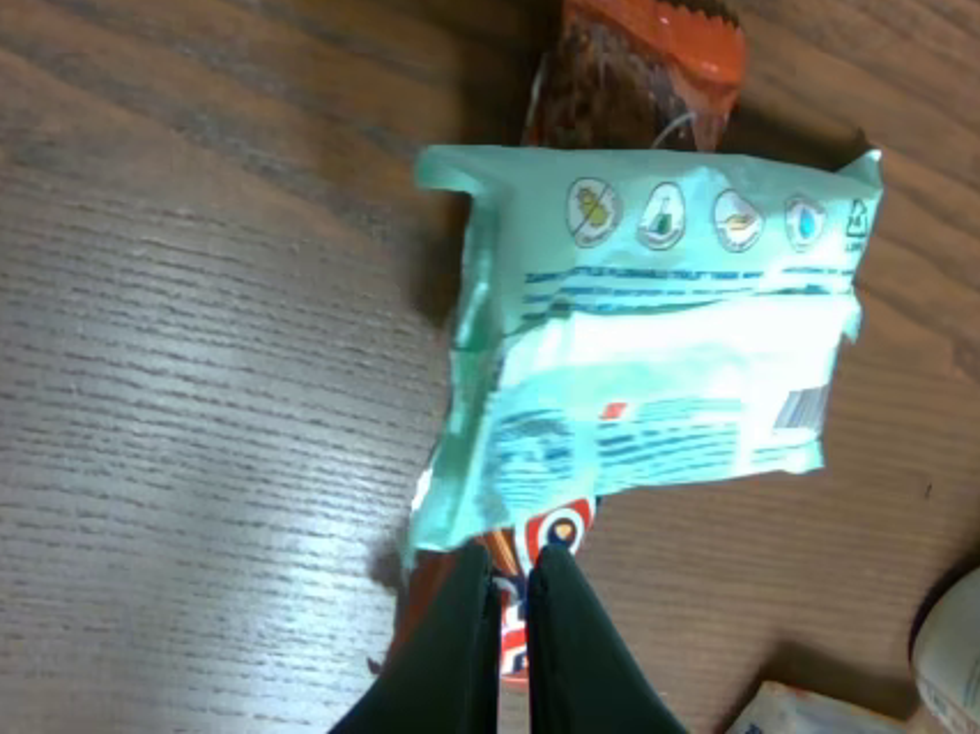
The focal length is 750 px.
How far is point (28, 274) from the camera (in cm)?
15.7
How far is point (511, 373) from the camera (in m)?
0.131
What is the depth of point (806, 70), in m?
0.178
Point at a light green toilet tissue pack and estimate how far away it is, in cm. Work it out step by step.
Pixel: (656, 311)
Opposite edges: (643, 483), (645, 150)
Size in pixels = √((645 - 643)² + (483 - 150)²) = 333 px
Real size ≈ 6.7 cm
Depth = focal length × real size / size in pixels = 750 × 6.7 / 333 = 15.1 cm
